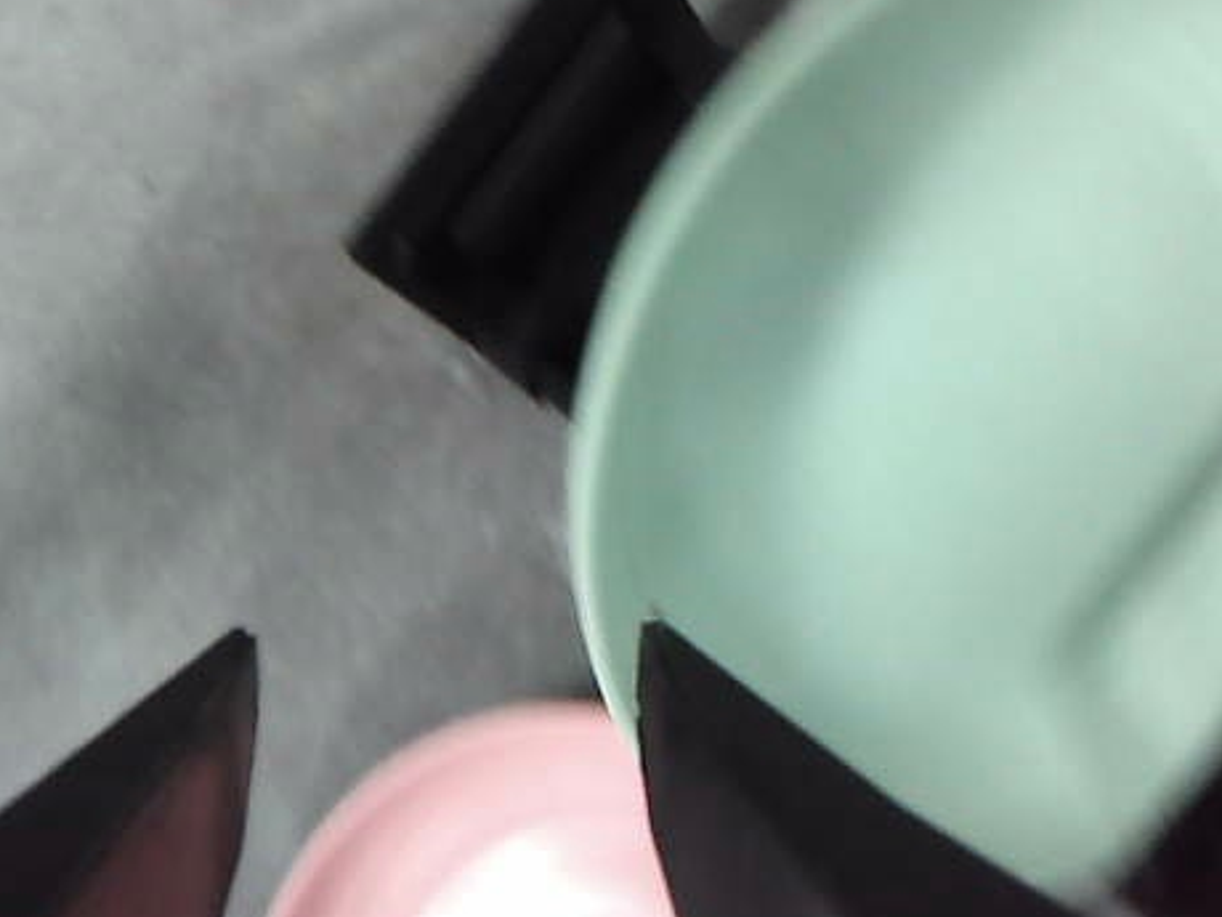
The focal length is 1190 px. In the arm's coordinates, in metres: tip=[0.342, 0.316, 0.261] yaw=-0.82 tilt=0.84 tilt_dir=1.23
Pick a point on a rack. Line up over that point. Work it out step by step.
Rack: pixel (537, 184)
Spot straight below the gripper: (835, 759)
Error right in the picture ≈ -0.053 m
Error up in the picture ≈ 0.150 m
Picture right, in the arm's axes = (cos(yaw), sin(yaw)) = (cos(-0.82), sin(-0.82)) = (0.682, -0.731)
Picture up, in the arm's axes = (-sin(yaw), cos(yaw)) = (0.731, 0.682)
Move = error right * picture right + error up * picture up = -0.053 * (0.682, -0.731) + 0.150 * (0.731, 0.682) = (0.074, 0.141) m
New position = tip + move = (0.342, 0.316) + (0.074, 0.141) = (0.416, 0.457) m
Length of the move = sqrt(0.074^2 + 0.141^2) = 0.159 m
Already lined up (within 0.02 m)? 0.159 >= 0.02, so no
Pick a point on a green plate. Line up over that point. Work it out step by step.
Green plate: pixel (925, 384)
Spot straight below the gripper: (835, 759)
Error right in the picture ≈ 0.039 m
Error up in the picture ≈ 0.070 m
Picture right, in the arm's axes = (cos(yaw), sin(yaw)) = (cos(-0.82), sin(-0.82)) = (0.682, -0.731)
Picture up, in the arm's axes = (-sin(yaw), cos(yaw)) = (0.731, 0.682)
Move = error right * picture right + error up * picture up = 0.039 * (0.682, -0.731) + 0.070 * (0.731, 0.682) = (0.078, 0.019) m
New position = tip + move = (0.342, 0.316) + (0.078, 0.019) = (0.420, 0.335) m
Length of the move = sqrt(0.078^2 + 0.019^2) = 0.080 m
Already lined up (within 0.02 m)? 0.080 >= 0.02, so no
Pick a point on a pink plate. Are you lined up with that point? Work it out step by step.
Pink plate: pixel (476, 886)
Spot straight below the gripper: (835, 759)
Error right in the picture ≈ -0.099 m
Error up in the picture ≈ -0.033 m
Picture right, in the arm's axes = (cos(yaw), sin(yaw)) = (cos(-0.82), sin(-0.82)) = (0.682, -0.731)
Picture up, in the arm's axes = (-sin(yaw), cos(yaw)) = (0.731, 0.682)
Move = error right * picture right + error up * picture up = -0.099 * (0.682, -0.731) + (-0.033) * (0.731, 0.682) = (-0.092, 0.050) m
New position = tip + move = (0.342, 0.316) + (-0.092, 0.050) = (0.250, 0.366) m
Length of the move = sqrt((-0.092)^2 + 0.050^2) = 0.105 m
Lined up (within 0.02 m)? 0.105 >= 0.02, so no
